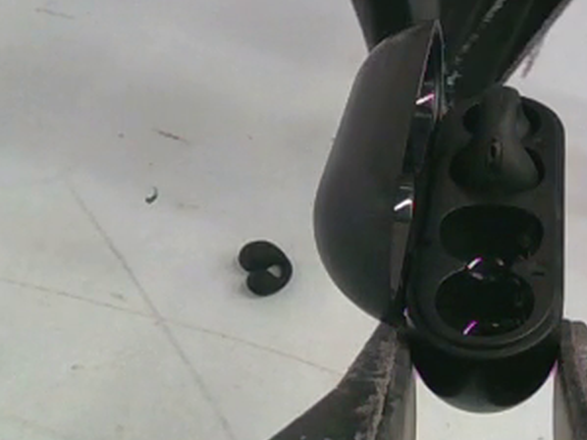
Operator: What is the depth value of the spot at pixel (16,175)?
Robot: 46.1 cm
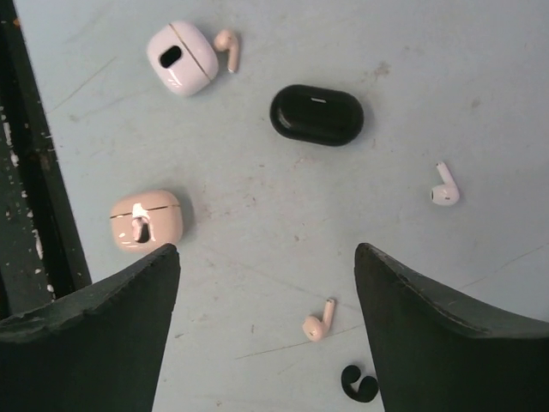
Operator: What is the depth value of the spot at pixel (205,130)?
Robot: 28.7 cm
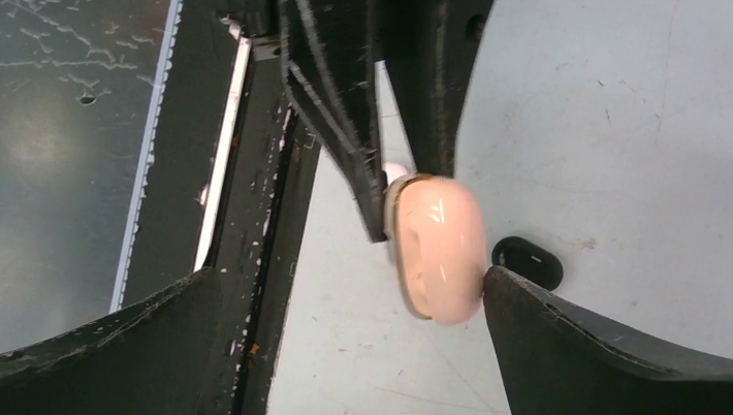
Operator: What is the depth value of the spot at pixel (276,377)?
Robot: 40.9 cm
